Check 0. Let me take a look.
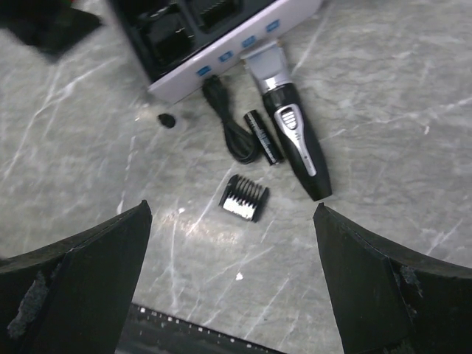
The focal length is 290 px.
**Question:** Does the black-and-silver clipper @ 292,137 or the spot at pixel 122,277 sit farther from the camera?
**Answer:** black-and-silver clipper @ 292,137

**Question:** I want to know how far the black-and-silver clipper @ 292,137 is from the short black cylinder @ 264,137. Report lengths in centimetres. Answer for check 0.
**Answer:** 3.9

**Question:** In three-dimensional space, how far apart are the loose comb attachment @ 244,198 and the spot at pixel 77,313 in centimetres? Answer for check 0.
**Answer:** 25.7

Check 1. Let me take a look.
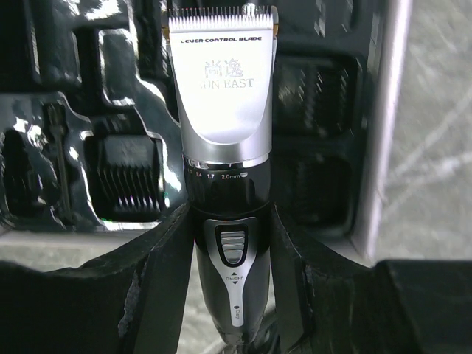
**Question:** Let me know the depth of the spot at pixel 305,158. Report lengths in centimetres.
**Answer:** 18.5

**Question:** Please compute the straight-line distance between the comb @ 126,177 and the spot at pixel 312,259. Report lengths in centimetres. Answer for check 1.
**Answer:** 15.7

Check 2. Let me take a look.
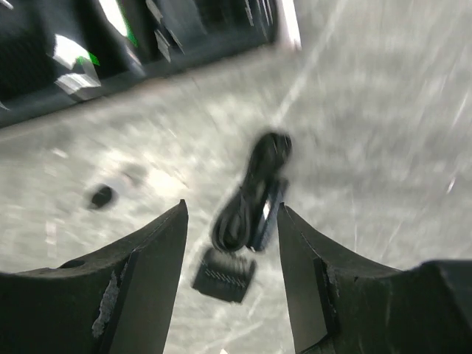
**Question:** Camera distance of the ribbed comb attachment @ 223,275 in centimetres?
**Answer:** 25.8

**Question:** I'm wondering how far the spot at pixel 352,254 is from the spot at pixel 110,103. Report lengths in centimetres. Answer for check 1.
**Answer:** 18.5

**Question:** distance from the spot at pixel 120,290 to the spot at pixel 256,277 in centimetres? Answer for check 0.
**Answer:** 24.8

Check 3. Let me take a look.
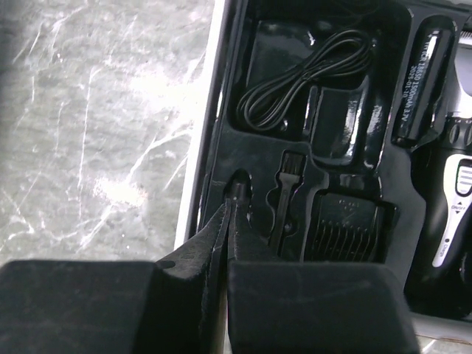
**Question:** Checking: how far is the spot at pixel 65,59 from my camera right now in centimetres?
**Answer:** 23.3

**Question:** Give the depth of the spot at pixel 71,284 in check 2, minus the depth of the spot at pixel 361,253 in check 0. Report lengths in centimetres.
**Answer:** -3.9

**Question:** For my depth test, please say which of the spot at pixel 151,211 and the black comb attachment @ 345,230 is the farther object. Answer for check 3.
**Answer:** spot at pixel 151,211

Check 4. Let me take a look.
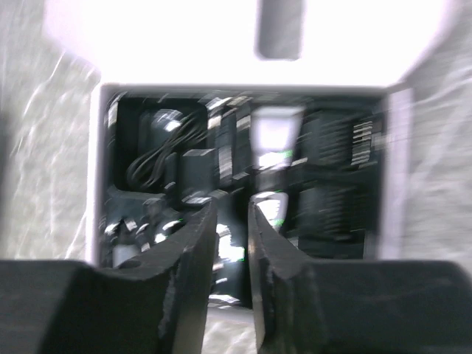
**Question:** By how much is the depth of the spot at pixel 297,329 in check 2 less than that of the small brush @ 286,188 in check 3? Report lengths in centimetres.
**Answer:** 8.7

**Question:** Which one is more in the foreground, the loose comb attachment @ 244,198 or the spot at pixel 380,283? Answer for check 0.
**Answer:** spot at pixel 380,283

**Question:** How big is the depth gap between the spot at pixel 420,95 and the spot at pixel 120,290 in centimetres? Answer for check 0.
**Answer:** 19.1

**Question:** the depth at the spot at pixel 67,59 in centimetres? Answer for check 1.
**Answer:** 17.5

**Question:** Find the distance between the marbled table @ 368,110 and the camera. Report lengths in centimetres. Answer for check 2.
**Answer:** 22.7

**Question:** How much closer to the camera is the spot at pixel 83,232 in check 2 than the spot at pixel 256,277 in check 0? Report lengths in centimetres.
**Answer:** 8.3

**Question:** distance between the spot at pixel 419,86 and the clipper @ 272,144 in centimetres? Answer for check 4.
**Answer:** 15.5

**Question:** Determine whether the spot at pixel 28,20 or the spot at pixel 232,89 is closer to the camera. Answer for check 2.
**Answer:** spot at pixel 28,20

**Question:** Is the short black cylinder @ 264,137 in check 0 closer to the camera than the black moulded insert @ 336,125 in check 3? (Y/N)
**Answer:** N

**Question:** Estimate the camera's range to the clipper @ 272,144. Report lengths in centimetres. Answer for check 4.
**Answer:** 25.7

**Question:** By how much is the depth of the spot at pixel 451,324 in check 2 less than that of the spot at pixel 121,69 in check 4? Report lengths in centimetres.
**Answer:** 23.6

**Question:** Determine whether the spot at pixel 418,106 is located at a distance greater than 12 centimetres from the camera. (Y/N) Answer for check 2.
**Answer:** Y

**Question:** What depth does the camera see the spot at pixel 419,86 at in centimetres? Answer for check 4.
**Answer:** 27.5

